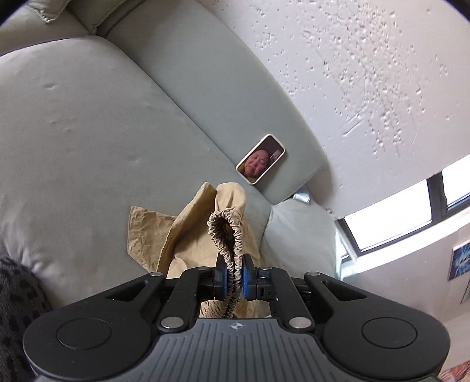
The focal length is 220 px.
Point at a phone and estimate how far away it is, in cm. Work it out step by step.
Pixel: (268, 150)
Opposite edges: (243, 177), (278, 140)
Apparent size = √((278 − 243)² + (177 − 140)²) = 51 px
Physical size ≈ 17.4 cm
Distance = focal length × physical size / apparent size = 220 × 17.4 / 51 = 75.1 cm
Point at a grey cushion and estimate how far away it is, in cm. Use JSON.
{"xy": [196, 60], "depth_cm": 58.4}
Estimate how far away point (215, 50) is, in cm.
56.5
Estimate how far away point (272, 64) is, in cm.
67.9
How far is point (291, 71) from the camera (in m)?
0.680
